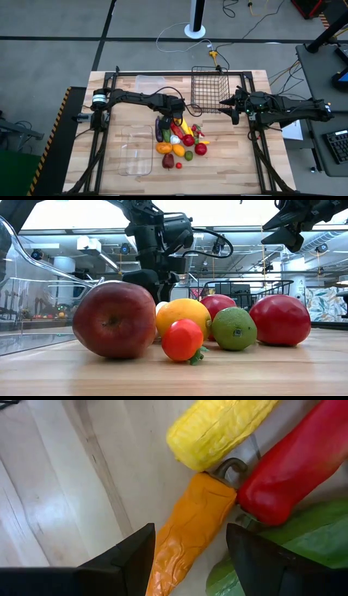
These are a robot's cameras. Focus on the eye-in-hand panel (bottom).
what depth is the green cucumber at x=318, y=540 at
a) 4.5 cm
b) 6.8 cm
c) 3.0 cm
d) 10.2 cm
d)
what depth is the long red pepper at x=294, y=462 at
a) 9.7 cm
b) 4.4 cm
a)
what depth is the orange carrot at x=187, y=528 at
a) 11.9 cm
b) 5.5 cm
a)
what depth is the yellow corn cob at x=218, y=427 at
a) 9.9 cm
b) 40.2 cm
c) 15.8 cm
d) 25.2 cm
a)
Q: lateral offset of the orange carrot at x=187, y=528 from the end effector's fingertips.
0.2 cm left.
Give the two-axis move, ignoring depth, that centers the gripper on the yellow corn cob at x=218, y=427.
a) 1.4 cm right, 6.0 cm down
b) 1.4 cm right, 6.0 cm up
b)
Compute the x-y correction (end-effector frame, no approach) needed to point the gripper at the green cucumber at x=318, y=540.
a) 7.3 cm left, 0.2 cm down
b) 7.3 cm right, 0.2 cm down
b)
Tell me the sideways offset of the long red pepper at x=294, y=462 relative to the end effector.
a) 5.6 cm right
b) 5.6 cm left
a)
